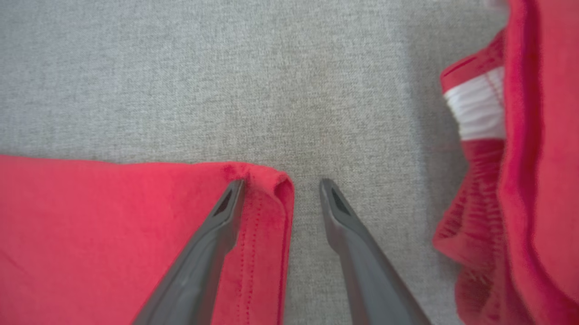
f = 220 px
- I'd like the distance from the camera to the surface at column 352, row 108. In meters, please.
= 0.10
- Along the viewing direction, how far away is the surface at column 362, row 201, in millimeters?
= 96
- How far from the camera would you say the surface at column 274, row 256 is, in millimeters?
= 96
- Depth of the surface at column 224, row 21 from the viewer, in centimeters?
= 11
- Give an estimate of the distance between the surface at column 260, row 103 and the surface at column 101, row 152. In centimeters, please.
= 8
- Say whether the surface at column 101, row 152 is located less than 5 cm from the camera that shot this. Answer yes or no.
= No
